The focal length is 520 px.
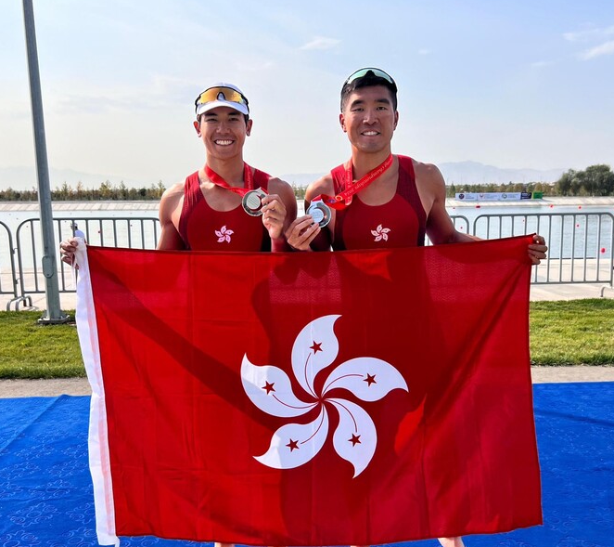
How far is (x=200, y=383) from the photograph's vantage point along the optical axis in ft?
7.95

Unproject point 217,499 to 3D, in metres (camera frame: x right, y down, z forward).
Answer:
(-0.41, 1.04, 2.43)

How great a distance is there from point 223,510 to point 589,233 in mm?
18099

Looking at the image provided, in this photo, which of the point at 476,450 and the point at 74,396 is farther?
the point at 74,396

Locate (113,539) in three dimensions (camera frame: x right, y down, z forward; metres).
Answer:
(-0.90, 1.24, 2.45)

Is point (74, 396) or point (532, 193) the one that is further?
point (532, 193)

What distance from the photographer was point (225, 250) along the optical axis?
2.56 metres

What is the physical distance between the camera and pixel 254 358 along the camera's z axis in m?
2.41

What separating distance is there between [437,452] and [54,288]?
6.29m

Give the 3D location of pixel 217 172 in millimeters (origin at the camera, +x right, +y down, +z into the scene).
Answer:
(-435, -491, 2550)

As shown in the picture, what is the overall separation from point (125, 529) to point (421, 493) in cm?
139

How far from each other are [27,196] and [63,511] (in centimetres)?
3777

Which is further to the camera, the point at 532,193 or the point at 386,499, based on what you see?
the point at 532,193

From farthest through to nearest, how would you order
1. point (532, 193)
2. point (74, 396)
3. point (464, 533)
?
point (532, 193) → point (74, 396) → point (464, 533)

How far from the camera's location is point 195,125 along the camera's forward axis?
261cm

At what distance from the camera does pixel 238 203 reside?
99.2 inches

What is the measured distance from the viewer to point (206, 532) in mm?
2428

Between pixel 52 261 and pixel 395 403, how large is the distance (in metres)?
6.06

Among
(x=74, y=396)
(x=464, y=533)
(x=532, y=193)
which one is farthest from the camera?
(x=532, y=193)

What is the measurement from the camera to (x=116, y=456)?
97.4 inches

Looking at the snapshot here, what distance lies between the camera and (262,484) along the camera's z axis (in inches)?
94.6

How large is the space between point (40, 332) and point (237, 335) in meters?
5.42

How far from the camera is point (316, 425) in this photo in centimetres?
240
